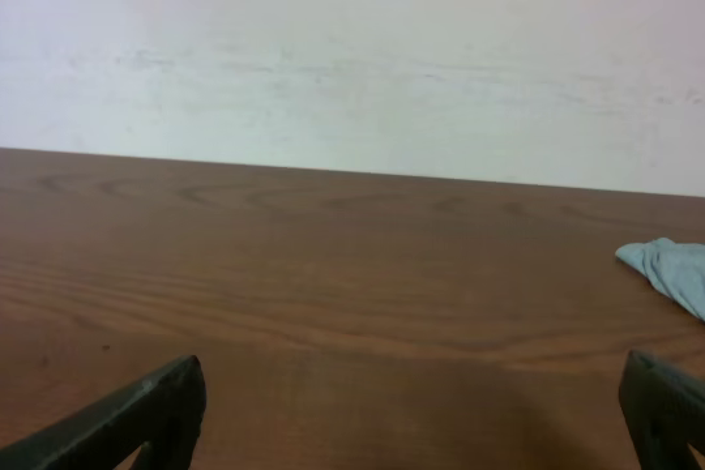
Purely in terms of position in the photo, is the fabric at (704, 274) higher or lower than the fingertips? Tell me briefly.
The fabric at (704, 274) is higher in the photo.
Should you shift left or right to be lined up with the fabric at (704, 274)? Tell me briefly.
Right, as far as I can tell.
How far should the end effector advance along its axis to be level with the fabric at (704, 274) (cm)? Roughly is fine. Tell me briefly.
Roughly 29 cm.
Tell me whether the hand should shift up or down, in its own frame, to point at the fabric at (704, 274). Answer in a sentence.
Move down.
